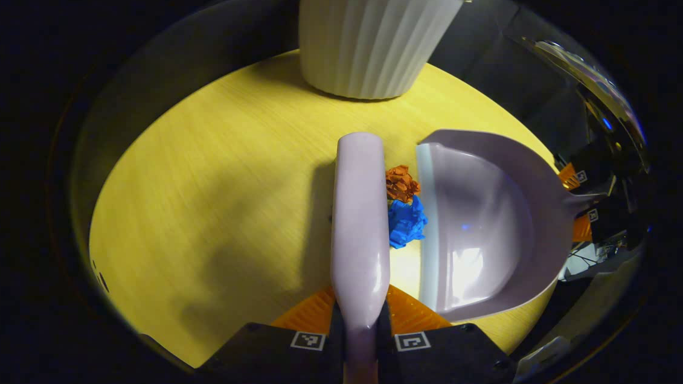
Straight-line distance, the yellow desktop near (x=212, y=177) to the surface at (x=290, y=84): 19.3 cm.
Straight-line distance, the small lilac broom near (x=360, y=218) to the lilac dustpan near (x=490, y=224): 16.4 cm.
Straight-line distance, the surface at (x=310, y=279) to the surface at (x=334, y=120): 19.3 cm.
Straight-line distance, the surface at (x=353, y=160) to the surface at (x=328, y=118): 12.2 cm.
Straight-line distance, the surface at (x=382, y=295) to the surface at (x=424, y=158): 16.7 cm.
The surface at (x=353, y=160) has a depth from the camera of 12.5 cm.
